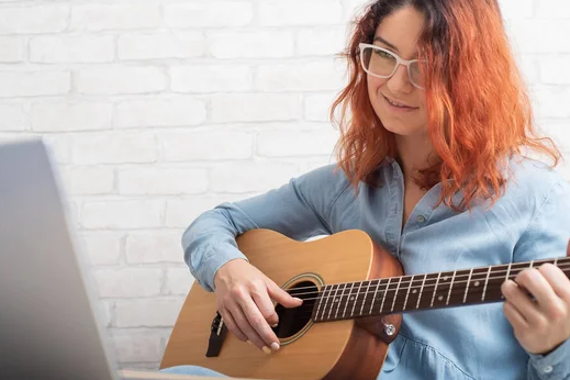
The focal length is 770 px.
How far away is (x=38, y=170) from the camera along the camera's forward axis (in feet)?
1.59

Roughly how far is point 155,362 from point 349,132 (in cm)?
88

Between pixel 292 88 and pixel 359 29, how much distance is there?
1.57ft

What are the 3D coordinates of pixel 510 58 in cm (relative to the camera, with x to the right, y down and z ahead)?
(44, -26, 149)

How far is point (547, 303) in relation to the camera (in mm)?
1016

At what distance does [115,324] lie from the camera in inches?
84.6

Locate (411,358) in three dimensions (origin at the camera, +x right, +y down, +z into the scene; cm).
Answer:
(23, 31, 138)

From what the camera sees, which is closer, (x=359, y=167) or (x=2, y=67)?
(x=359, y=167)

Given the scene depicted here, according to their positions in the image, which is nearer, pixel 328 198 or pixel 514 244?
pixel 514 244

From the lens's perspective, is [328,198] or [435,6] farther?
[328,198]

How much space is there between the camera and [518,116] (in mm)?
1501

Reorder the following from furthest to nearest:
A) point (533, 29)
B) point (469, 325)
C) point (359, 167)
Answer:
point (533, 29) → point (359, 167) → point (469, 325)

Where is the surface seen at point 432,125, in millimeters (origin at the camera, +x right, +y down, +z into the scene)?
(269, -117, 1400)

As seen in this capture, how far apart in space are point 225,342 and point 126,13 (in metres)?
1.07

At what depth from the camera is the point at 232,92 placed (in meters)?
2.12

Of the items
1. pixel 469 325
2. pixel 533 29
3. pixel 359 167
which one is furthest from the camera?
pixel 533 29

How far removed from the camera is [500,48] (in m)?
1.47

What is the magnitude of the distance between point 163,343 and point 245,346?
0.67 m

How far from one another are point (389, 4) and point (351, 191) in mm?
411

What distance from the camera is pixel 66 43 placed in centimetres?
222

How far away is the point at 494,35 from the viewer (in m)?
1.46

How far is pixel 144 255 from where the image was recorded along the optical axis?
2.13 metres

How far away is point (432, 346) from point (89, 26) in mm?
1398
